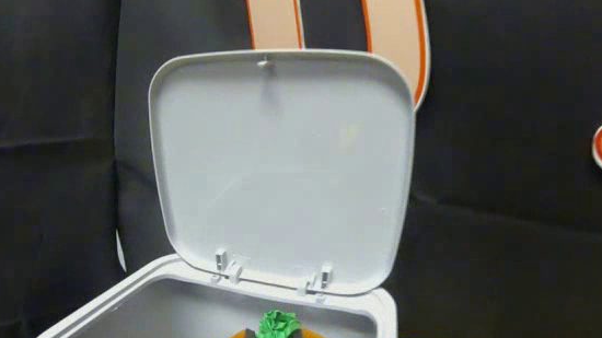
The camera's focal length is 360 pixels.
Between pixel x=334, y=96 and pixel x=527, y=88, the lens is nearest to pixel x=334, y=96.
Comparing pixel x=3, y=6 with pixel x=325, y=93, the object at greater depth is pixel x=3, y=6.
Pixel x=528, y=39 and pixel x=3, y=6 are 0.766 m apart.
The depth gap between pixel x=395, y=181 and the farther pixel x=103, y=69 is 0.332 m.
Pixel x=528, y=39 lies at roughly 0.272 m from the camera.
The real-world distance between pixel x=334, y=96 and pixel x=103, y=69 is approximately 0.564 m.
